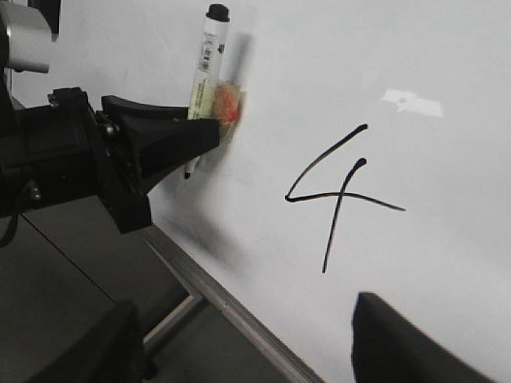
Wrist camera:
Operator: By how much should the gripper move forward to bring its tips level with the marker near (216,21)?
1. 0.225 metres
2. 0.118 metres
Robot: 1
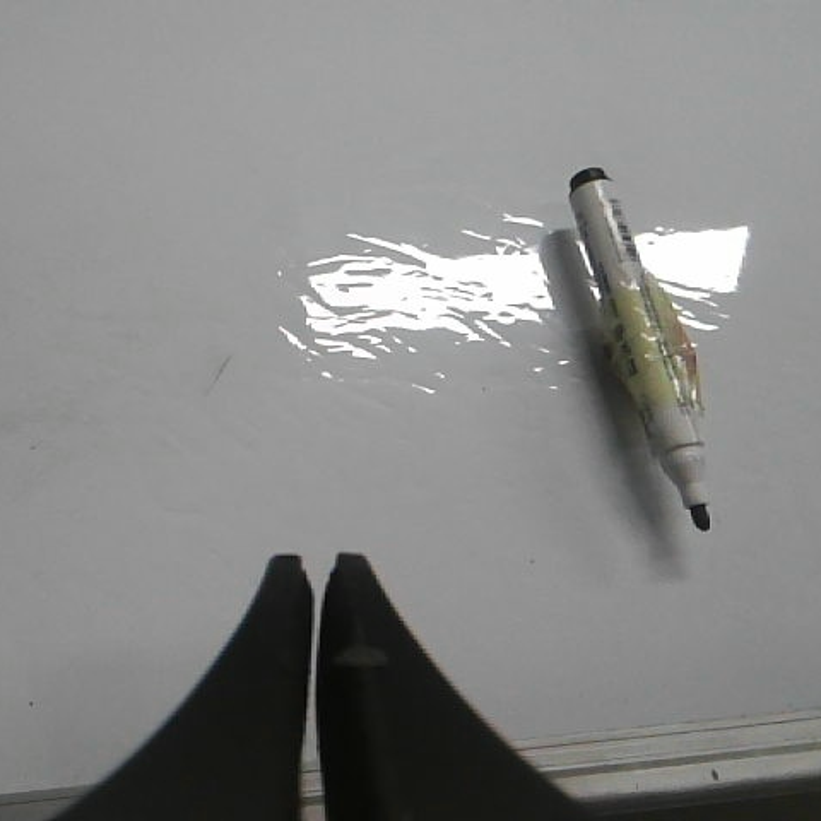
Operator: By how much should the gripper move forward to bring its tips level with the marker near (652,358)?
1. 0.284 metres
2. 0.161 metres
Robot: 2
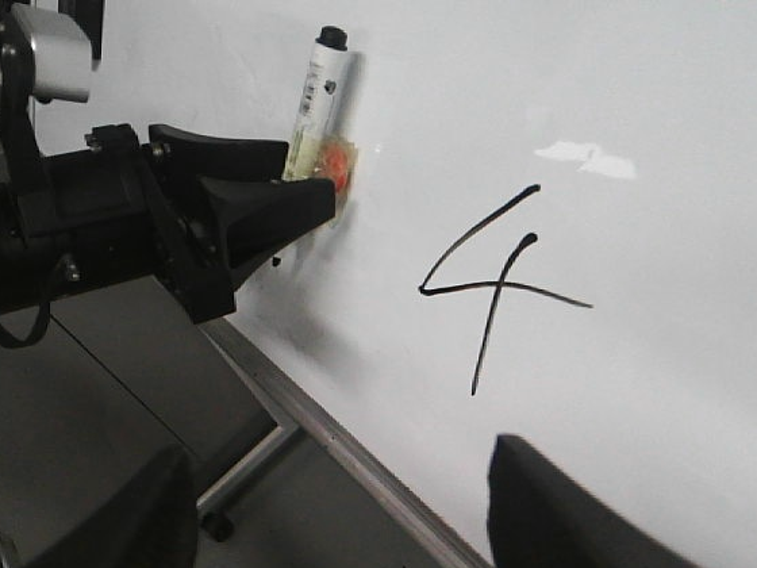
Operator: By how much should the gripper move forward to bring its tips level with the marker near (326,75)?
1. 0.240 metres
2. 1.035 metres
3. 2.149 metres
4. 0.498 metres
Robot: 1
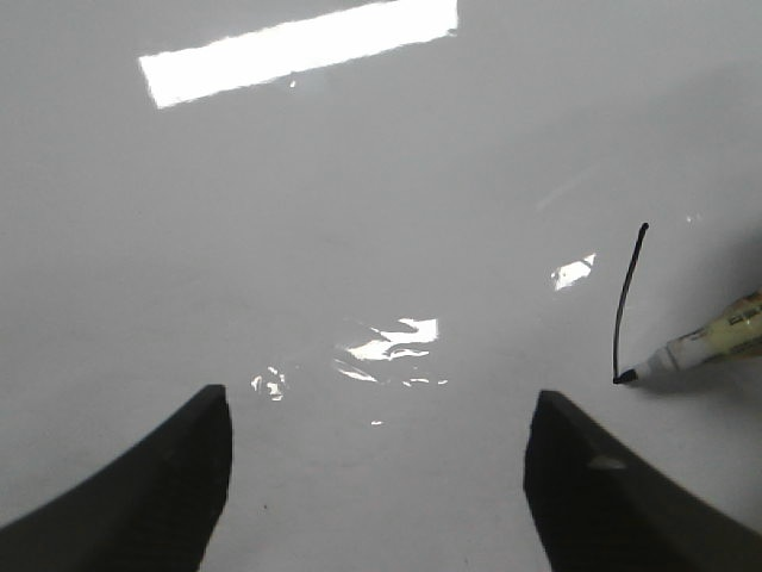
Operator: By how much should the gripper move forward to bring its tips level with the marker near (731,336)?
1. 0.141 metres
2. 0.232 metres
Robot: 1
